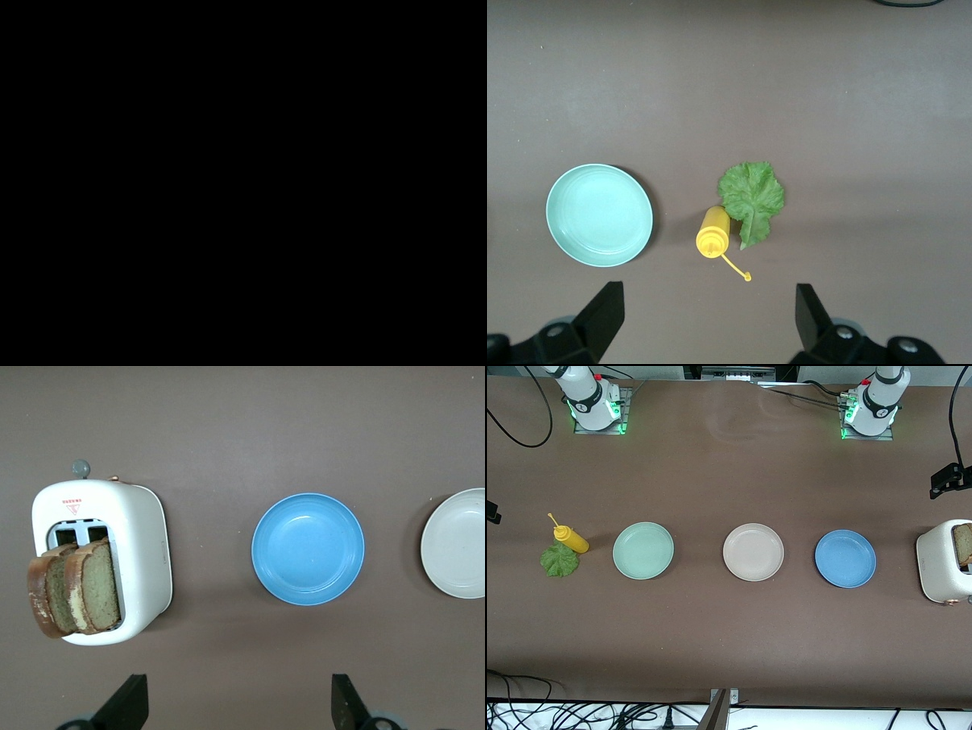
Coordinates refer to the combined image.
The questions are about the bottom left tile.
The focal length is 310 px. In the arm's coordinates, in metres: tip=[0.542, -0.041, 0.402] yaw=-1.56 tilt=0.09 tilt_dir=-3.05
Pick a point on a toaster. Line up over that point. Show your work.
Toaster: pixel (141, 551)
Going straight down, the gripper lands at: (253, 558)
Gap right in the picture ≈ -0.151 m
Gap up in the picture ≈ 0.032 m
Picture right, in the arm's axes = (cos(yaw), sin(yaw)) = (cos(-1.56), sin(-1.56)) = (0.011, -1.000)
Picture up, in the arm's axes = (-sin(yaw), cos(yaw)) = (1.000, 0.011)
Move = gap right * picture right + gap up * picture up = -0.151 * (0.011, -1.000) + 0.032 * (1.000, 0.011) = (0.030, 0.151) m
Target = tip + move = (0.542, -0.041) + (0.030, 0.151) = (0.572, 0.110) m
Distance to move = sqrt(0.030^2 + 0.151^2) = 0.154 m
Lined up before moving (within 0.02 m)? 0.154 >= 0.02, so no
